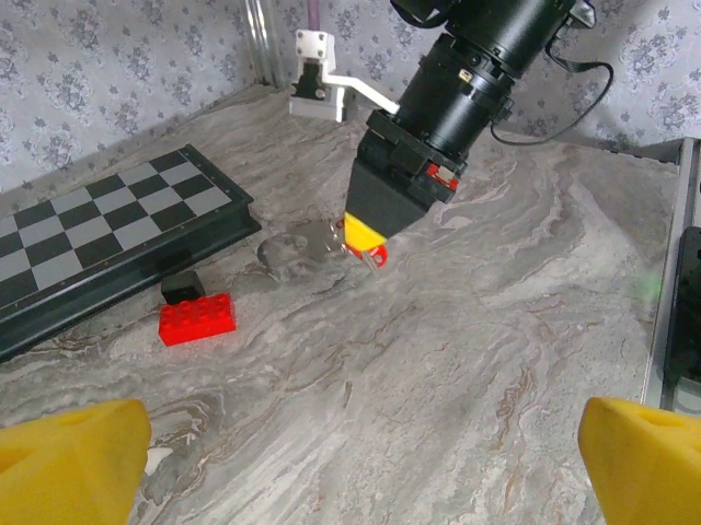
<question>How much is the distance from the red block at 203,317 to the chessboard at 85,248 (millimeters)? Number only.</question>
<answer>159</answer>
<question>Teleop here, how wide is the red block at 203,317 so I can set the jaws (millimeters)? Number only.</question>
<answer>35</answer>
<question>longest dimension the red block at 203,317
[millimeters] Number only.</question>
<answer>64</answer>
